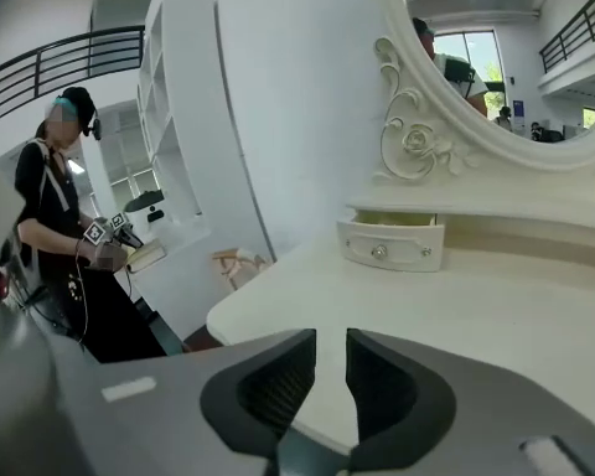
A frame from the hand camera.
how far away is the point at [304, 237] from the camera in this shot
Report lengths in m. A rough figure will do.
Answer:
Close to 0.85 m.
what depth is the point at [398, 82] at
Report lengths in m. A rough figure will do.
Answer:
I'd say 0.29 m.
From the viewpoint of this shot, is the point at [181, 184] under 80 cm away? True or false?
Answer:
false
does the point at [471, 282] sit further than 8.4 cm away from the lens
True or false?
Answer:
true
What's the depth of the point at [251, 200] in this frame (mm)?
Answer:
Its depth is about 970 mm.
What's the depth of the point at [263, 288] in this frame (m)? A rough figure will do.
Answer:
Approximately 0.36 m.
